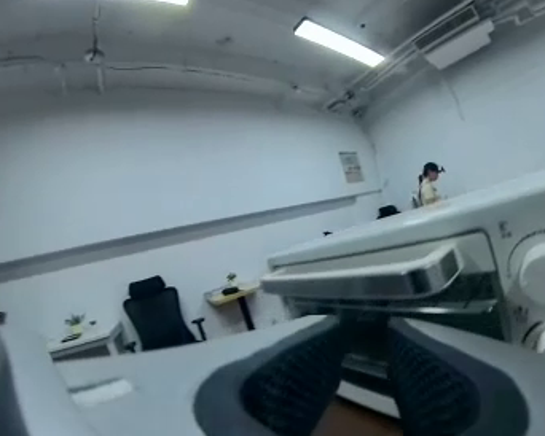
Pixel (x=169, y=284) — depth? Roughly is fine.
About 2.5 metres
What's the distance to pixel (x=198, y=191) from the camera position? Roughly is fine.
About 2.8 metres
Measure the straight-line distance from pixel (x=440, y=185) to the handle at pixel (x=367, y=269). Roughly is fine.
About 3.8 metres
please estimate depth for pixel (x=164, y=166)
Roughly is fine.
About 2.7 metres
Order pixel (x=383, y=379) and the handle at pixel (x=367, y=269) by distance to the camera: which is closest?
The handle at pixel (x=367, y=269)
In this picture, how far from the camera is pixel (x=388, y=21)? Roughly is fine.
About 2.3 metres
